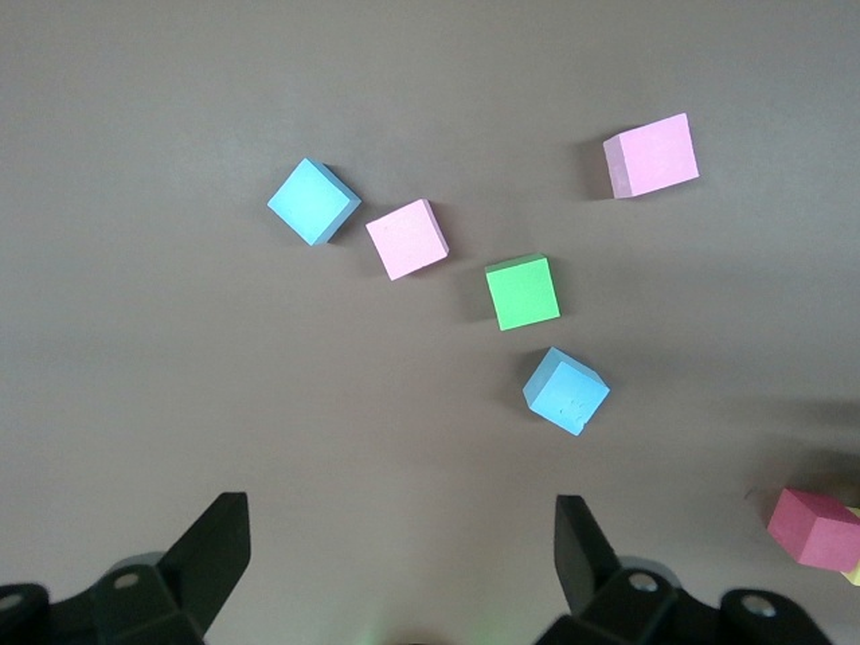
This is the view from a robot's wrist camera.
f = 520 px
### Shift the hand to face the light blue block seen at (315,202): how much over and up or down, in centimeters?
10.6 cm to the left / 15.4 cm up.

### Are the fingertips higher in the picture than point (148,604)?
Yes.

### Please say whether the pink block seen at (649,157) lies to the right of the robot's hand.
Yes.

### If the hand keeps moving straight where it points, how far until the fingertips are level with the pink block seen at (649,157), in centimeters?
33.5 cm.

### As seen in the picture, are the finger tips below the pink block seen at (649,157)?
Yes.

